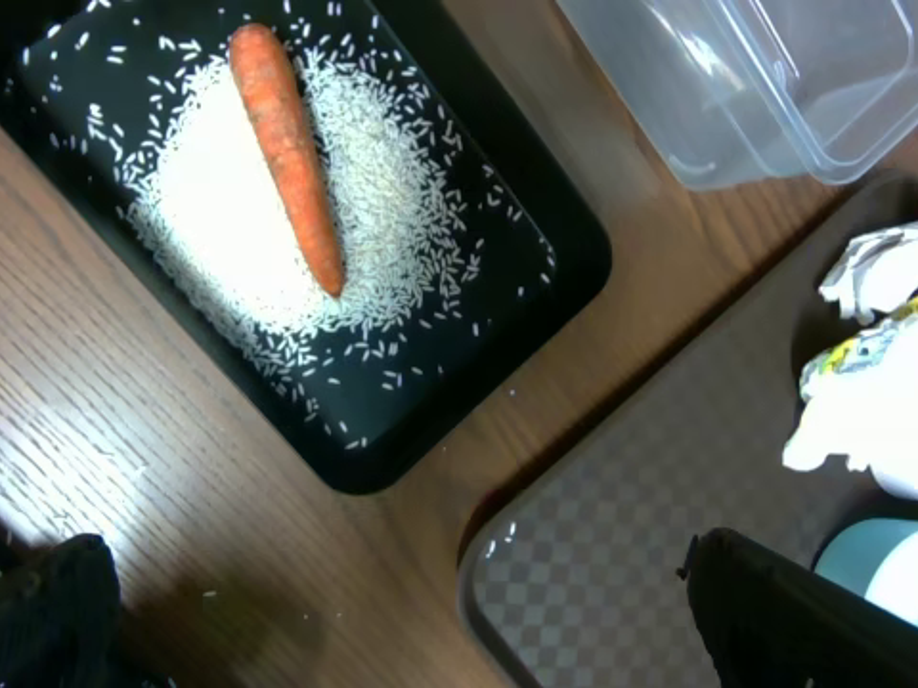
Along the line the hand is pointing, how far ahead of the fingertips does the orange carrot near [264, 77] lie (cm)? I'd say 23.5 centimeters.
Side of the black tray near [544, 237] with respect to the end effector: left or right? Right, as far as I can tell.
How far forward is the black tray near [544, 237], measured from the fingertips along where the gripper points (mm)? Something like 264 millimeters.
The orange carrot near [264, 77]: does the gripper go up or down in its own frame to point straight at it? Go up.
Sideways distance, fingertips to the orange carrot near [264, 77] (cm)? Looks like 6.1 centimeters left.
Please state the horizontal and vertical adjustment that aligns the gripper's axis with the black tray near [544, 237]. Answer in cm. Move the gripper 8.0 centimeters right and 2.5 centimeters down.
